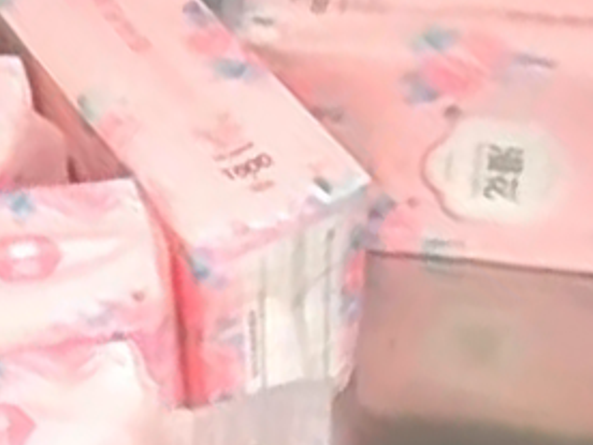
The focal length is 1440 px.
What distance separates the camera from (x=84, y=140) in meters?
0.643

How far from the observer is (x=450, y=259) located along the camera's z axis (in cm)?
74.6

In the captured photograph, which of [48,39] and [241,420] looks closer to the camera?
[241,420]

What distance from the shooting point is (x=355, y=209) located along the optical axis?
61.7 centimetres

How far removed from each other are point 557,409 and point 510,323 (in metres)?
0.066

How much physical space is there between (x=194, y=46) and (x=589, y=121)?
0.189m

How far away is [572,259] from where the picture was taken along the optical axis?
734mm

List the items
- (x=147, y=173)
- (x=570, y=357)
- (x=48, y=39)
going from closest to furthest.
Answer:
(x=147, y=173), (x=48, y=39), (x=570, y=357)

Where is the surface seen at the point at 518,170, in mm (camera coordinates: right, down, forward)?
(109, -25, 701)

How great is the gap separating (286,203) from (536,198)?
6.43 inches

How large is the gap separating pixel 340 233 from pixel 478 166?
0.120 metres

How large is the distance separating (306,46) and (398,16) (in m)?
0.051

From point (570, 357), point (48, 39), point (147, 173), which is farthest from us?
point (570, 357)

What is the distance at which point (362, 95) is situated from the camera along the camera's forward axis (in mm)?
687

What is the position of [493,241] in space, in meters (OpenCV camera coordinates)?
(0.101, 0.010, 0.734)

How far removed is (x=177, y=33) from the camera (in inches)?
26.91

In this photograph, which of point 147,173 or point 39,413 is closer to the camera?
point 39,413

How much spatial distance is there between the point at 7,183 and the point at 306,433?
17.3 cm

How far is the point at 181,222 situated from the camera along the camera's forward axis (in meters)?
0.590

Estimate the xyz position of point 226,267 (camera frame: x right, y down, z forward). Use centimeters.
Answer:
(-2.8, 1.8, 58.8)

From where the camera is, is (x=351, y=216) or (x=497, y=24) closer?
(x=351, y=216)

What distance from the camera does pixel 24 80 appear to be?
668 millimetres

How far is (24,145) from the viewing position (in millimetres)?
635
